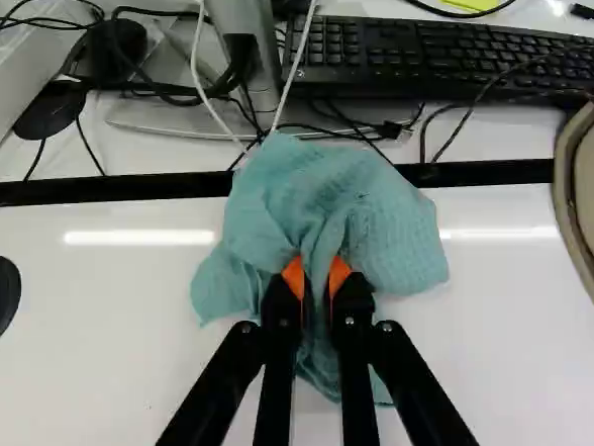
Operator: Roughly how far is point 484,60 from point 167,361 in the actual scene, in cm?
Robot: 42.0
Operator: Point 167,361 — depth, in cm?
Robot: 19.7
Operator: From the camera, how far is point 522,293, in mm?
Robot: 192
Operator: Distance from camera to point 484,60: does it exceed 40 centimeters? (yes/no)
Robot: No.
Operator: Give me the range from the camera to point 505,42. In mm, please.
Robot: 254
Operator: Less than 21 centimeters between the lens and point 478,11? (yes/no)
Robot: No.
